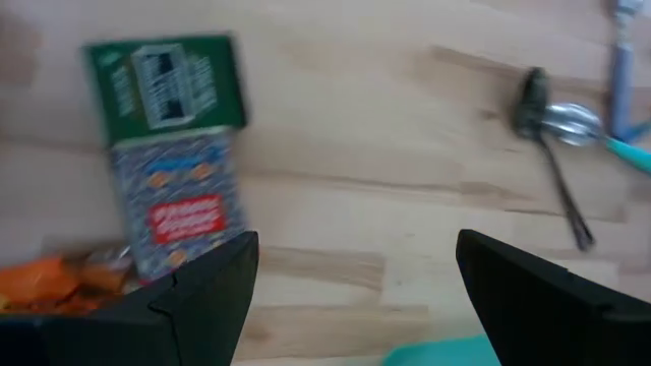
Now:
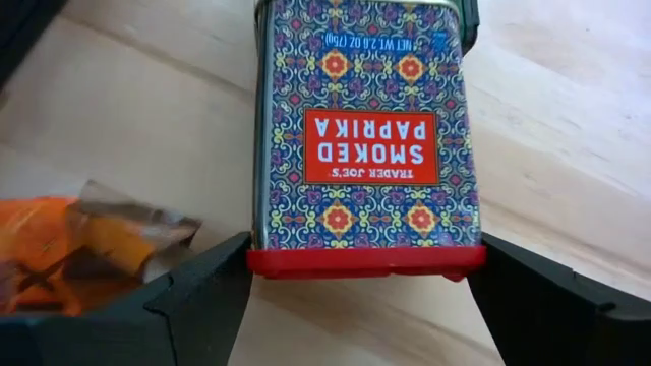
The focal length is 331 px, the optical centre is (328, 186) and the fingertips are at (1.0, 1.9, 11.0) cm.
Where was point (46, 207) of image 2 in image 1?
[48, 266]
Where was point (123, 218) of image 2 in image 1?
[97, 262]
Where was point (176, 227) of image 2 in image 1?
[126, 258]
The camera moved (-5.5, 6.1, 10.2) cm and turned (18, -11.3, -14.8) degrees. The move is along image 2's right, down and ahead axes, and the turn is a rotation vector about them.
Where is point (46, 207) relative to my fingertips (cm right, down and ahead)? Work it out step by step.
Same point in image 1: (48, 266)
Lens distortion: small
Corrected for the turn = (48, 266) rotated by (-18, 11.3, 14.8) degrees = (103, 300)
Shift in y = 300 - 207 = 93 px
Pixels from centre = 300 - 186 = 114 px
Depth = (focal length × move down - pixels from centre × move ahead) / shift = (331 × 6.1 - 114 × 10.2) / 93 = (2019.1 - 1162.8) / 93 = 856.3 / 93 = 9.2 cm
Right of the camera = (x - centre x) × depth / focal length = (46 - 328) × 9.2 / 331 = -7.8 cm
Down from the camera = (y - centre y) × depth / focal length = (207 - 186) × 9.2 / 331 = 0.6 cm
Offset = (right, down, depth) - fingertips = (-7.8, 0.6, 9.2) - (1.0, 1.9, 11.0) = (-8.8, -1.3, -1.8) cm
Is that point where the fingertips would close? no
